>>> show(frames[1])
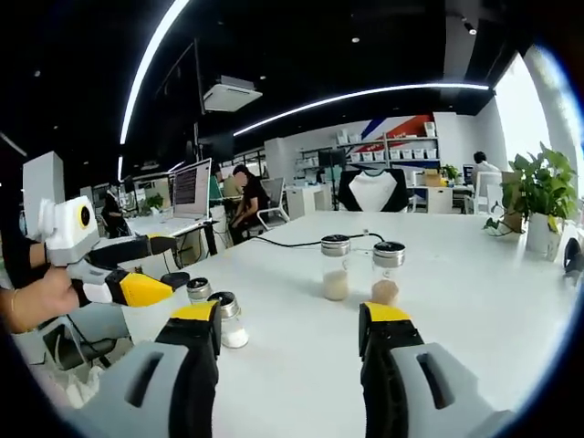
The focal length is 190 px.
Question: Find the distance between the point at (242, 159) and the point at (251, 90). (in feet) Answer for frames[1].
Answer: 11.1 ft or so.

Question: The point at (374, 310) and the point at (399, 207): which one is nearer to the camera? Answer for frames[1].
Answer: Should be the point at (374, 310).

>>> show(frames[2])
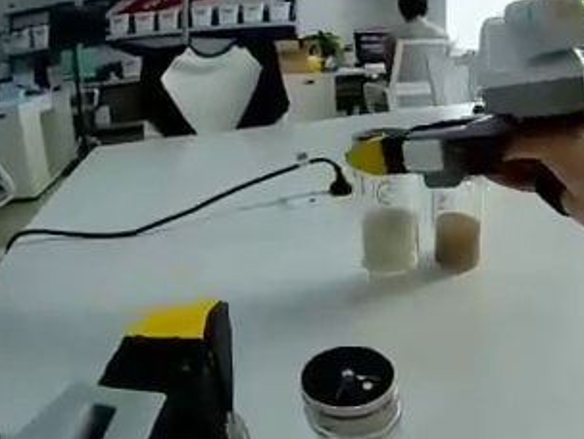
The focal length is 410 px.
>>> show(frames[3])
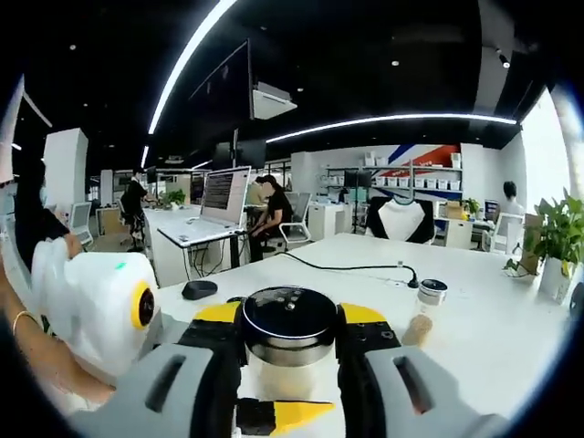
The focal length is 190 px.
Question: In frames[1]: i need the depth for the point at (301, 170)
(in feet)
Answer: Around 18.5 ft.

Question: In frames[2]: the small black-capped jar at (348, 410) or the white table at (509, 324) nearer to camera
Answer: The small black-capped jar is in front.

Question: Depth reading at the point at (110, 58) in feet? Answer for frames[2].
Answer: Looks like 14.7 ft.

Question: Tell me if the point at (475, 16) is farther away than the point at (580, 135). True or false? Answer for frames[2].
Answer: true

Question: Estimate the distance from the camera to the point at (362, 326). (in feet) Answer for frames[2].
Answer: Roughly 1.1 ft.

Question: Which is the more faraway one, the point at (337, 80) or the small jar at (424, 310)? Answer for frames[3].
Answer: The point at (337, 80) is the farther one.

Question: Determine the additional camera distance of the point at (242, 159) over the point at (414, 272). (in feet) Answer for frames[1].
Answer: It's 18.0 ft deeper.

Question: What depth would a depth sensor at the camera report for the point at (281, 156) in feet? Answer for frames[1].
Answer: Close to 18.2 ft.

